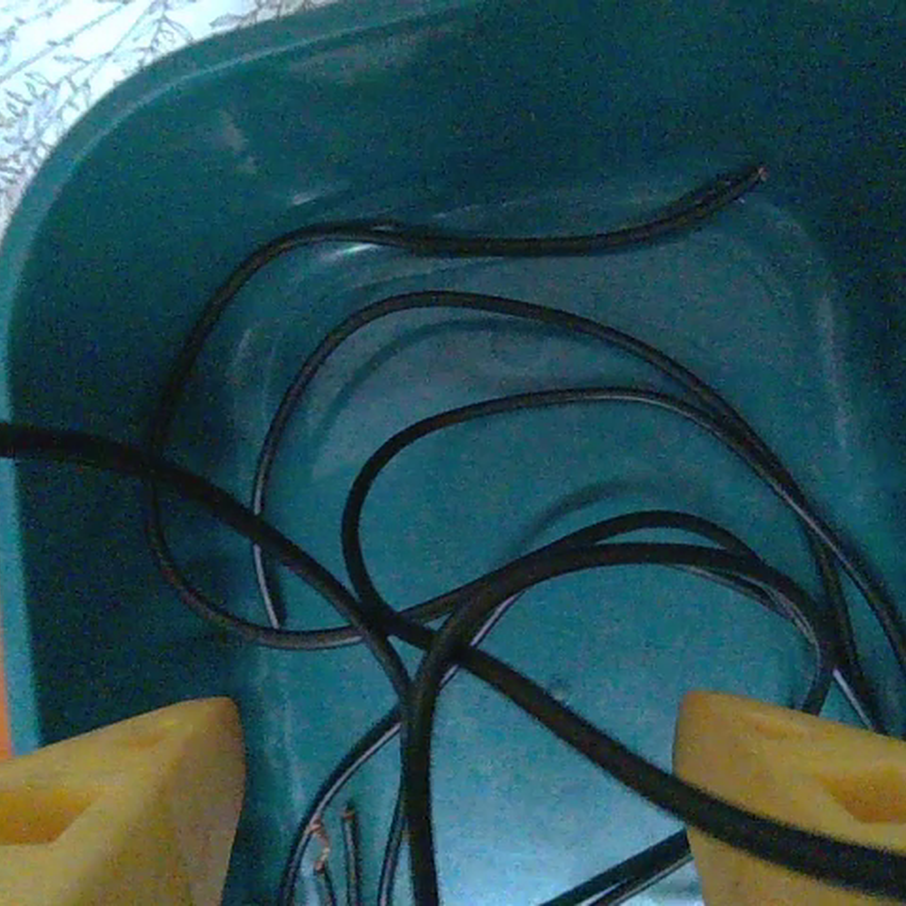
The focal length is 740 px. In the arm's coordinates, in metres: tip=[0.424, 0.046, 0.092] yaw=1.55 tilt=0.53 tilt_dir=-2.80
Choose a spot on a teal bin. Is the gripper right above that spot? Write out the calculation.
Teal bin: pixel (863, 306)
Spot straight below the gripper: (522, 628)
Error right in the image ≈ 0.069 m
Error up in the image ≈ 0.065 m
Image right, in the arm's axes = (cos(yaw), sin(yaw)) = (cos(1.55), sin(1.55)) = (0.021, 1.000)
Image up, in the arm's axes = (-sin(yaw), cos(yaw)) = (-1.000, 0.021)
Move = error right × image right + error up × image up = 0.069 × (0.021, 1.000) + 0.065 × (-1.000, 0.021) = (-0.064, 0.070) m
Target = tip + move = (0.424, 0.046) + (-0.064, 0.070) = (0.360, 0.116) m
Distance to move = √((-0.064)² + 0.070²) = 0.095 m
Lined up (within 0.02 m)? 0.095 ≥ 0.02, so no
